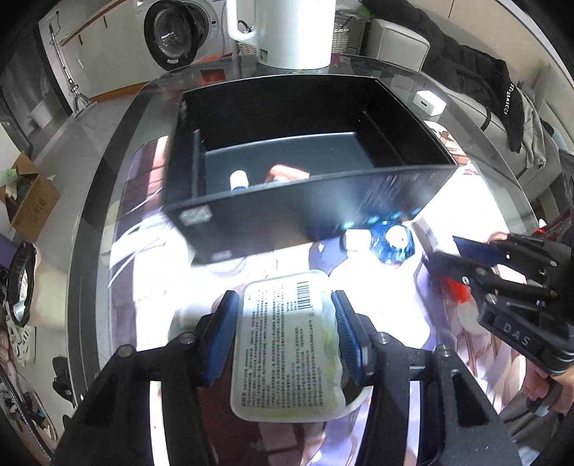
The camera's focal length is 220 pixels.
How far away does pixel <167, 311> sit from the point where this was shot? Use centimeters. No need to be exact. Approximately 13 centimeters.
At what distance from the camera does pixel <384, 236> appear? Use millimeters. Approximately 145 millimeters.
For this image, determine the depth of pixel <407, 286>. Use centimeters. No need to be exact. Approximately 14 centimeters.
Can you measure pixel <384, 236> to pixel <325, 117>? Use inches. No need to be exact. Approximately 5 inches.
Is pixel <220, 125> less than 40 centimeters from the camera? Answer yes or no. Yes.
